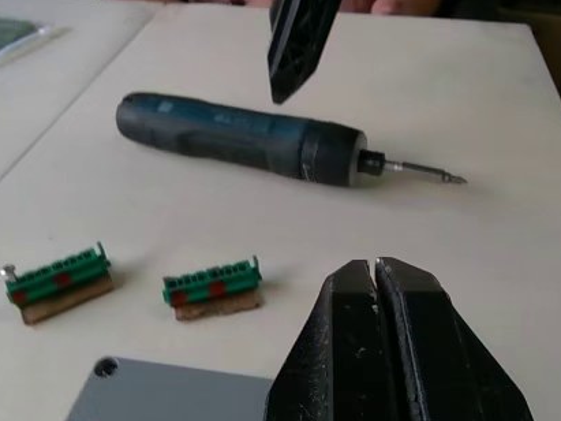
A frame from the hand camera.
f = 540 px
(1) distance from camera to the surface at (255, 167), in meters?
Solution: Approx. 0.359 meters.
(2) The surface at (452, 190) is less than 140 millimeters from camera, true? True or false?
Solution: False.
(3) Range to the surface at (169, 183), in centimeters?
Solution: Approx. 35.3 centimeters.
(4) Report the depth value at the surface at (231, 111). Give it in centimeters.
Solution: Approx. 35.7 centimeters.
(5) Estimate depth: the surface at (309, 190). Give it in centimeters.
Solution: Approx. 34.6 centimeters.
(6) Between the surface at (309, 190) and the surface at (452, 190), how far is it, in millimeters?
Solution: Approx. 93 millimeters.
